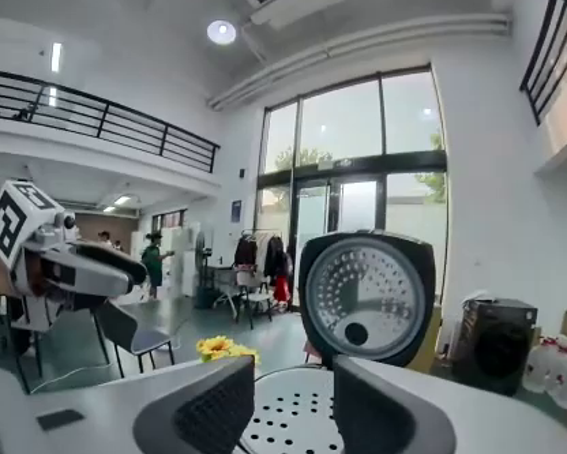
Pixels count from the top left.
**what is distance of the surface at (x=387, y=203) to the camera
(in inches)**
115.5in

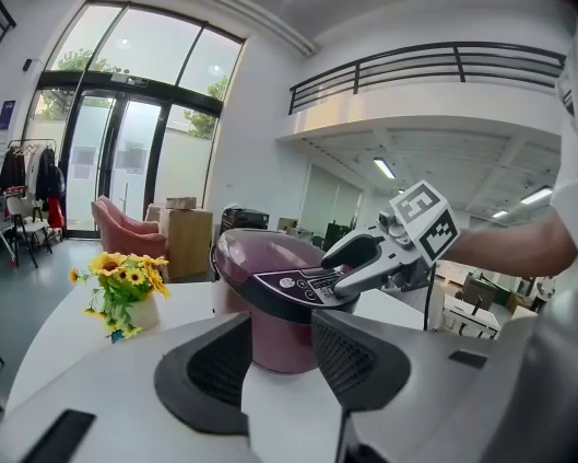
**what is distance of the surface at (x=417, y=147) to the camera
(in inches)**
93.7in

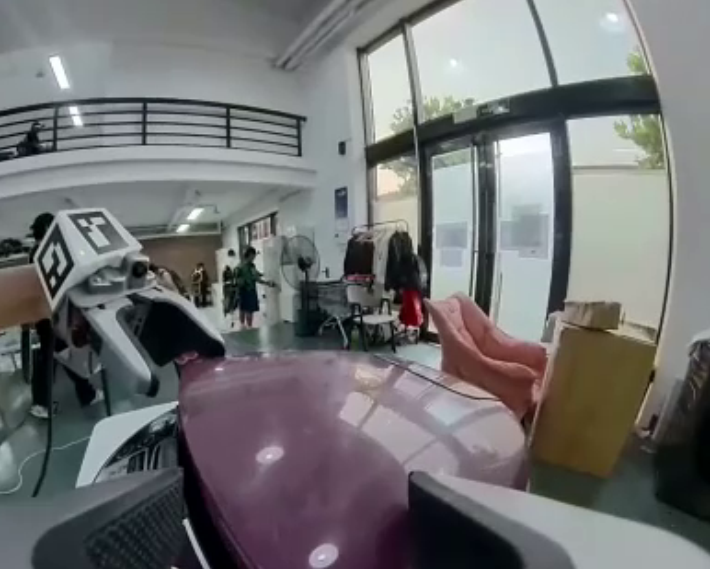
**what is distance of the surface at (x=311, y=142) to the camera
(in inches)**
184.6in

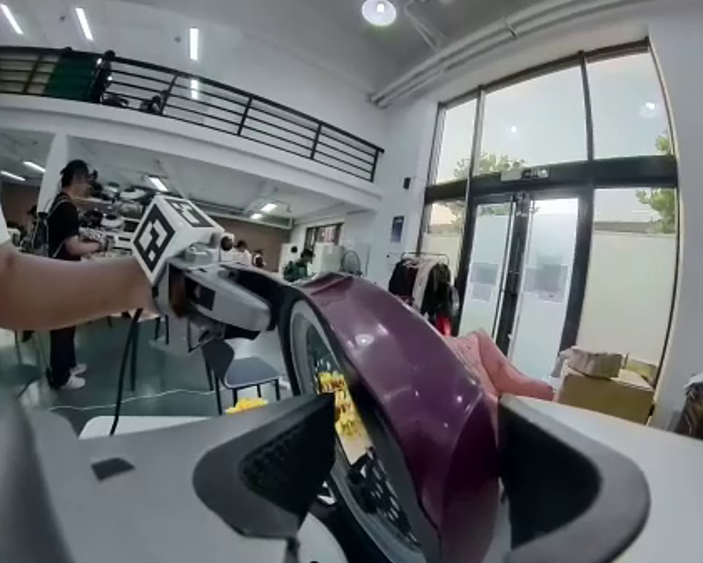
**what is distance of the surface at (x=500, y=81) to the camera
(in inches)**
110.6in

